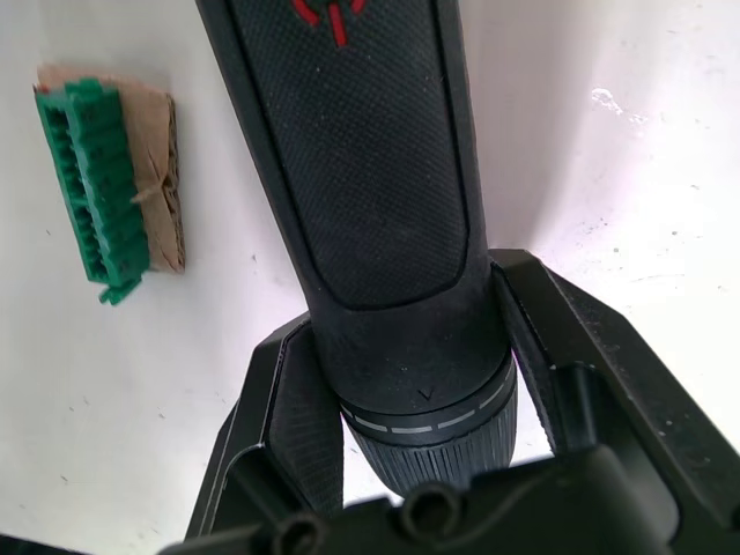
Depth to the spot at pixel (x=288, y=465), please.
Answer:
6.6 centimetres or so.
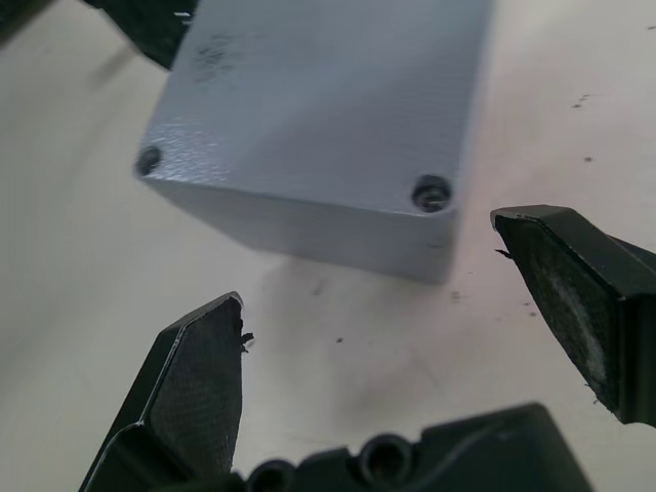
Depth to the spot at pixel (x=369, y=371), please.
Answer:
13.2 centimetres or so.
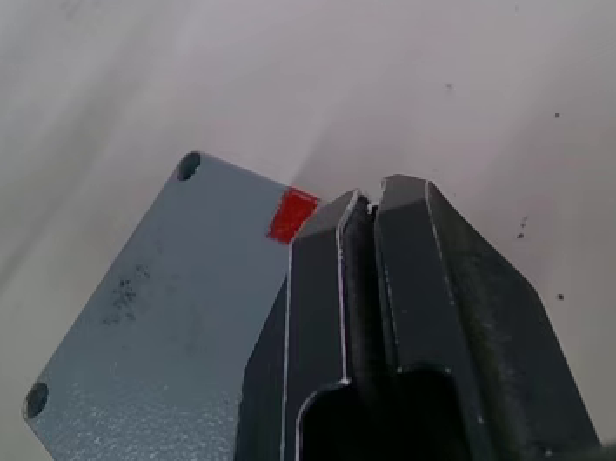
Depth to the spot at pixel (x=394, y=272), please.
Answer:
7.2 centimetres or so.
